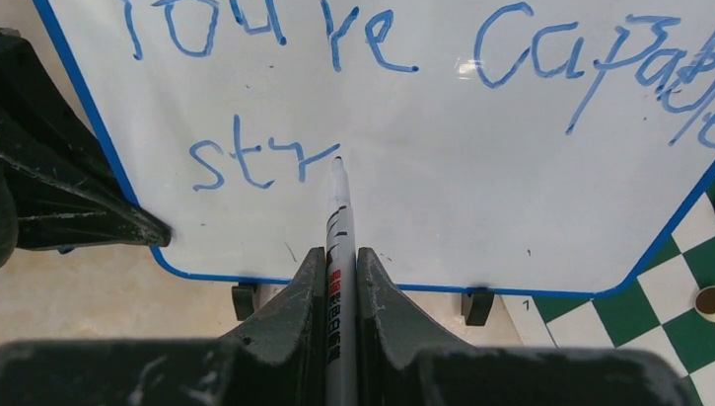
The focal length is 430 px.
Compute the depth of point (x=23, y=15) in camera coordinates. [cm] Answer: 31.1cm
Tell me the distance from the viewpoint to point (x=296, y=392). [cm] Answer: 4.9cm
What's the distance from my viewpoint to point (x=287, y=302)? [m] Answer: 0.092m
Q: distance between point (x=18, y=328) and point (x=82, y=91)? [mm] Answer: 211mm
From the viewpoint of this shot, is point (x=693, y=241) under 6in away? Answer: no
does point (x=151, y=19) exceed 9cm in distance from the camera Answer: yes
